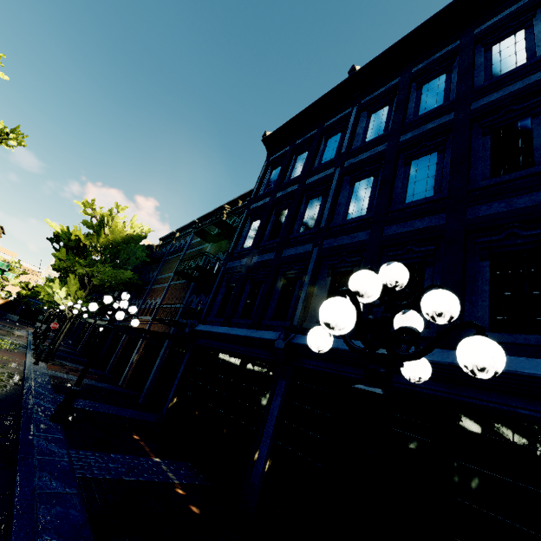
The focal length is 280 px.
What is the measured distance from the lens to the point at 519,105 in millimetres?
5503

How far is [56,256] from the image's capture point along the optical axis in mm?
16921

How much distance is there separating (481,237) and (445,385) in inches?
102

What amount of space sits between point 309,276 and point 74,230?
25930mm

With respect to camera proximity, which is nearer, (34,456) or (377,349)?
(377,349)

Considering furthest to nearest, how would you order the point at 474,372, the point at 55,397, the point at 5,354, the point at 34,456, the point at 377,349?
the point at 5,354, the point at 55,397, the point at 34,456, the point at 377,349, the point at 474,372

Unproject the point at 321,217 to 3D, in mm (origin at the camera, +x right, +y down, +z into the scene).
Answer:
(1522, -1594, 8299)

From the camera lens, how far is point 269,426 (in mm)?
6140

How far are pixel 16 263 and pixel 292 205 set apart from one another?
49400mm

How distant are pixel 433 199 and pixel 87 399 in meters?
13.1

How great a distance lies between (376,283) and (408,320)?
0.70 metres

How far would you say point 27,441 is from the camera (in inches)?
217

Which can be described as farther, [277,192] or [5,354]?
[5,354]

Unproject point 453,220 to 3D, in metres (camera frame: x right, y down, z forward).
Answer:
(3.45, -0.94, 5.24)

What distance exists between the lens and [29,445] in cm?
542

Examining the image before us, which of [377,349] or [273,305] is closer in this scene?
[377,349]

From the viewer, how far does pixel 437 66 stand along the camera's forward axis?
792 cm

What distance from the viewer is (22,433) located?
5835 mm

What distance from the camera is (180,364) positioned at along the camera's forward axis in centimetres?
1013

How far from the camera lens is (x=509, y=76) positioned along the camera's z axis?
19.4 feet

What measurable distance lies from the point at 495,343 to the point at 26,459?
23.4 ft

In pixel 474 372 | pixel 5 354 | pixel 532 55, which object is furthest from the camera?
pixel 5 354

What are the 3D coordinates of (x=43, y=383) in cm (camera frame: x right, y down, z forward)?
(-865, 432, 1052)
